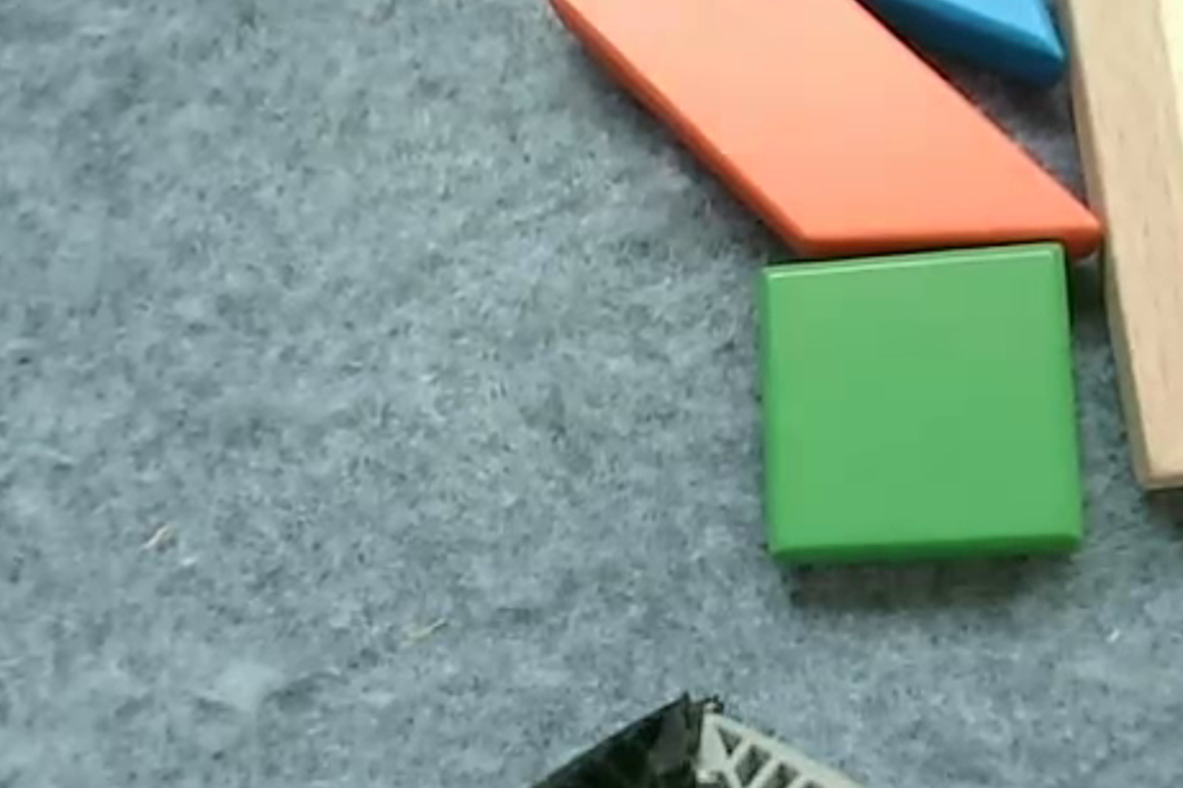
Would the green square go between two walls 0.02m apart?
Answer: No
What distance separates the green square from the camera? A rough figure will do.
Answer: 0.13m
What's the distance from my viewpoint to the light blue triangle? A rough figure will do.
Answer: 0.14m
